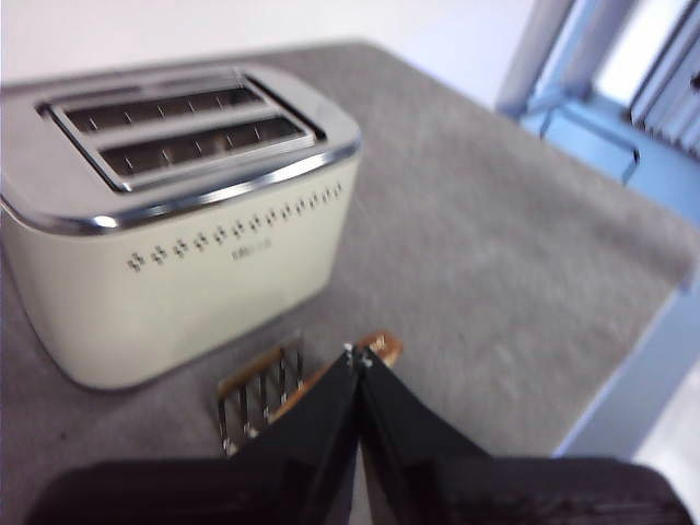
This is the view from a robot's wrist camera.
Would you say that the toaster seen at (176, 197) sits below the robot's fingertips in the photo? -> no
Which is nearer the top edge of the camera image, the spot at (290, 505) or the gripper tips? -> the gripper tips
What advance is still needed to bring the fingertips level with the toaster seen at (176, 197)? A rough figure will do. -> 0.16 metres
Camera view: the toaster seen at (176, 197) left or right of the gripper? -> left
